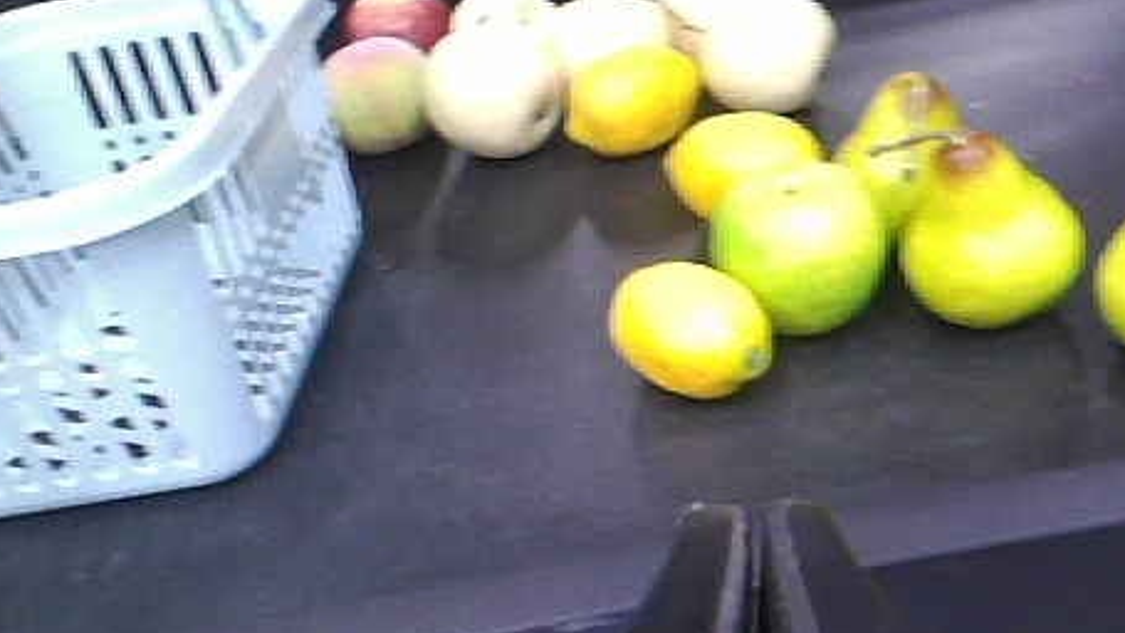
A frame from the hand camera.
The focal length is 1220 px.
(1) Suppose the frame gets spun around a half turn. Would the green apple then be to the right or left of the pale fruit located at 495,82?
Solution: left
(2) Reading the image from right to left, which do you come to first, the pale fruit located at 495,82 or the green apple?
Solution: the green apple
(3) Rejecting the object shown higher in the frame, which of the pale fruit located at 495,82 or the green apple would be chosen?
Solution: the green apple
